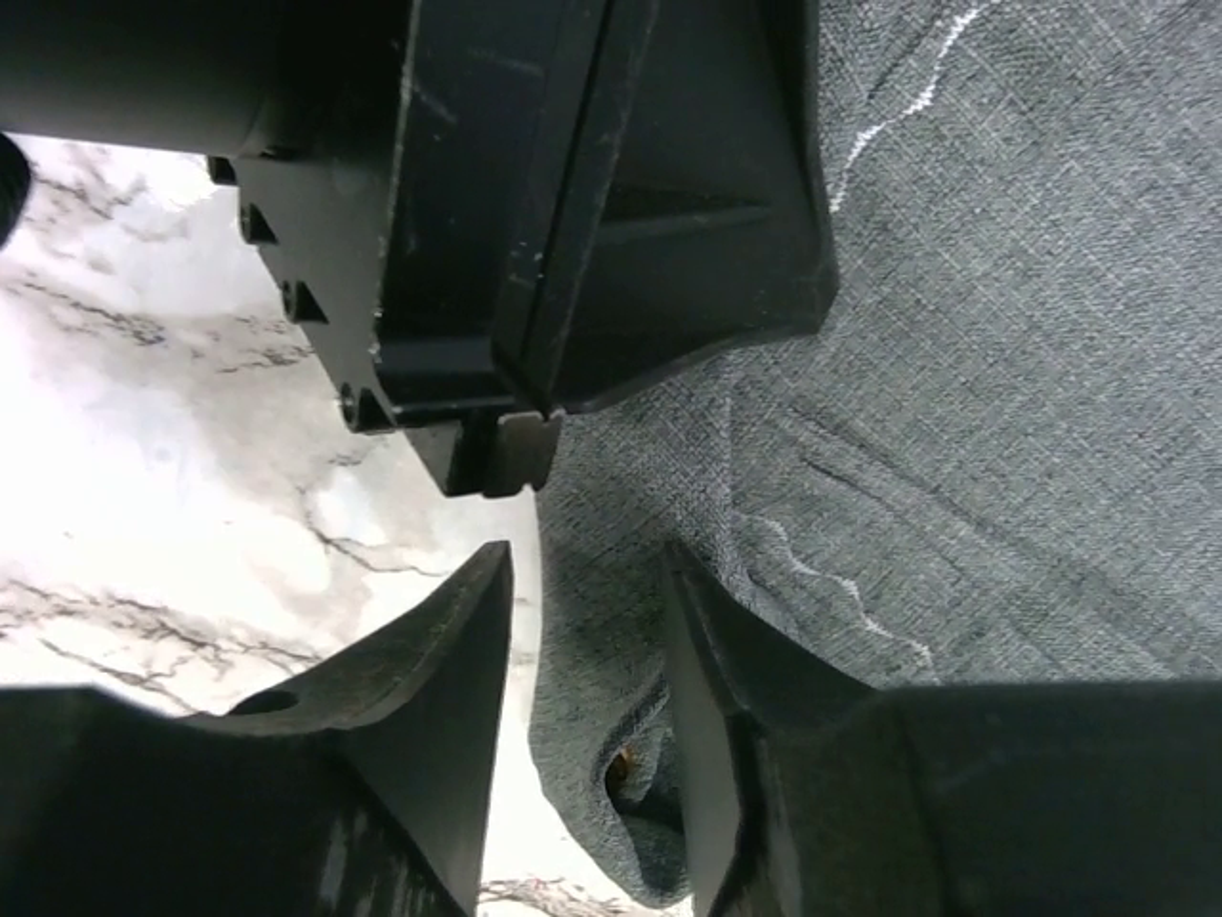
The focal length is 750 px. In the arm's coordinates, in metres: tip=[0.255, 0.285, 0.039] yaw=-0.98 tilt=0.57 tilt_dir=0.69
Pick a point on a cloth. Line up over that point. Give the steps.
Cloth: pixel (961, 486)
Going straight down, the gripper lands at: (589, 546)
Gap right in the picture ~ 0.081 m
Gap up in the picture ~ 0.008 m
Picture right, in the arm's axes = (cos(yaw), sin(yaw)) = (cos(-0.98), sin(-0.98)) = (0.557, -0.830)
Picture up, in the arm's axes = (-sin(yaw), cos(yaw)) = (0.830, 0.557)
Move = gap right * picture right + gap up * picture up = 0.081 * (0.557, -0.830) + 0.008 * (0.830, 0.557) = (0.052, -0.063) m
Goal = tip + move = (0.255, 0.285) + (0.052, -0.063) = (0.307, 0.222) m
Distance to move = sqrt(0.052**2 + (-0.063)**2) = 0.082 m
Lined up before the move (within 0.02 m)? 0.082 >= 0.02, so no
